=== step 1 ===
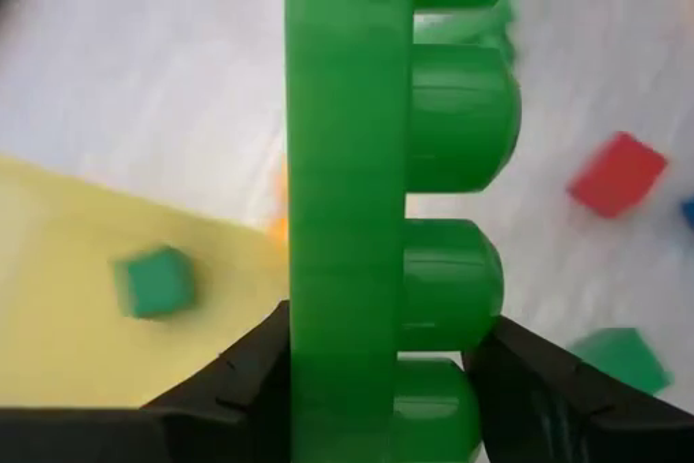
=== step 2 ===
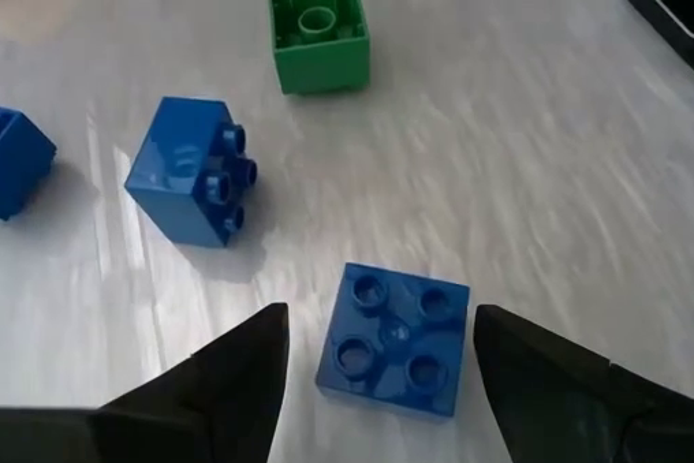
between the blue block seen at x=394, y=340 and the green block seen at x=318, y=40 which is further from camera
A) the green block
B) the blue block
A
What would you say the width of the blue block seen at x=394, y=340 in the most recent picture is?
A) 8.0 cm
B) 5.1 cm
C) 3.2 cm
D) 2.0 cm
C
